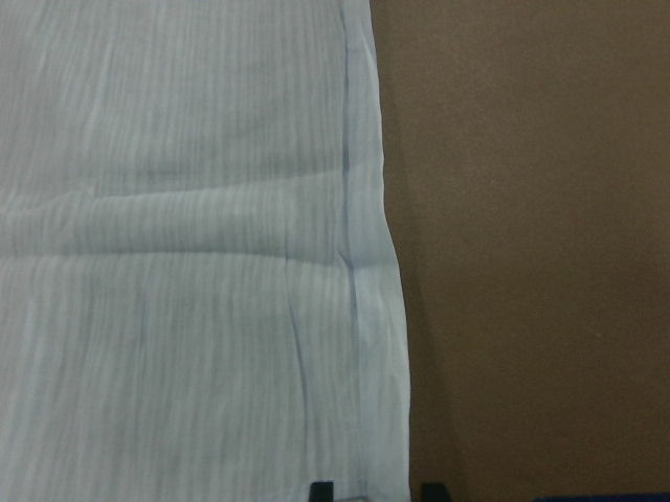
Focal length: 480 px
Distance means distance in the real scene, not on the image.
**Question:** Can you measure point 424,89 to point 653,478?
**Answer:** 17.0 cm

**Question:** Can you measure point 292,264 to point 518,75?
**Answer:** 13.2 cm

**Question:** Can you measure point 88,349 to point 304,435?
**Answer:** 9.0 cm

**Question:** Is point 518,75 set back farther from the camera than point 304,435?
**Answer:** yes

**Question:** depth from camera for point 292,264
**Answer:** 19.0 cm

**Question:** camera to point 424,89 distance pls
**Answer:** 21.8 cm

**Question:** how much deeper in the frame is point 534,37 than point 653,478
**Answer:** 7.1 cm

